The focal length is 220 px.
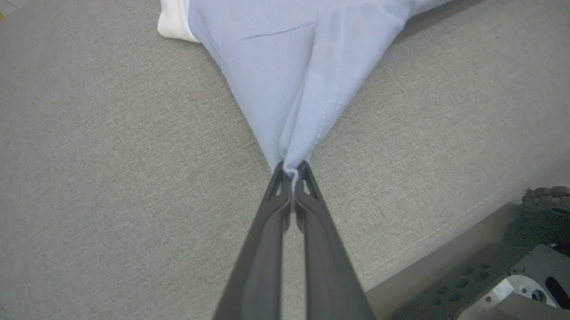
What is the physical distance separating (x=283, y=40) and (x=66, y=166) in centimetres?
22.3

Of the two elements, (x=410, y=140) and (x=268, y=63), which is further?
(x=410, y=140)

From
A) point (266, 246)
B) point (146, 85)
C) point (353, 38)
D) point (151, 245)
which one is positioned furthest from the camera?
point (146, 85)

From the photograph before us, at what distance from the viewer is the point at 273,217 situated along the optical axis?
7.4 cm

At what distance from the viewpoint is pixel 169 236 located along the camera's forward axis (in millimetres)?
173

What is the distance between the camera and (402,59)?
187 mm

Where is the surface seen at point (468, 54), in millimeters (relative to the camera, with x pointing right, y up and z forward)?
(167, 89, 189)

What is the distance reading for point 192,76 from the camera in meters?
0.195

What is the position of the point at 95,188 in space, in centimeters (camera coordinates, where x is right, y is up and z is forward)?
(-16.4, -3.1, 18.3)

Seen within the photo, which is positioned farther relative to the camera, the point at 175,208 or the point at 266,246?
the point at 175,208

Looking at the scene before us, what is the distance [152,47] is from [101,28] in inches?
2.88

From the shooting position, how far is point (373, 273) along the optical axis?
0.176 metres

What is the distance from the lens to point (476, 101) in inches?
7.25

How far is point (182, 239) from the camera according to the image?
173mm

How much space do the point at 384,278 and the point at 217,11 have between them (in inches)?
10.40

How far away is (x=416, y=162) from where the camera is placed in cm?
17.9

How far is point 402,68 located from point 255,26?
0.425 feet

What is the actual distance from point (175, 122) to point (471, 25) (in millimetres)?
286

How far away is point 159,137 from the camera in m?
0.187

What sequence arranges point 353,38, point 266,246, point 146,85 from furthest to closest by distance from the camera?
point 146,85, point 353,38, point 266,246

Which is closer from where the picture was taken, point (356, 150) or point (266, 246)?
point (266, 246)

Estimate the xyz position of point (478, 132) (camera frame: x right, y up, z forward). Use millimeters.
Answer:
(169, 17, 182)

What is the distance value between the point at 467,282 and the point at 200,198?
0.484m
